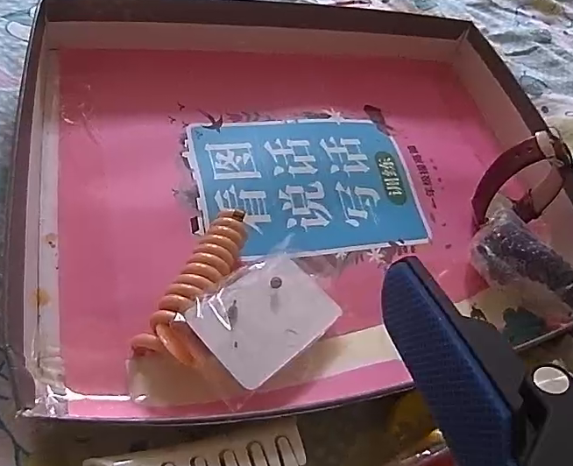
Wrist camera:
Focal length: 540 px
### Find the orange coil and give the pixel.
(195, 286)

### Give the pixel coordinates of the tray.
(20, 172)

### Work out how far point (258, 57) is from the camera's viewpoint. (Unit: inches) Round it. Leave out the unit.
13

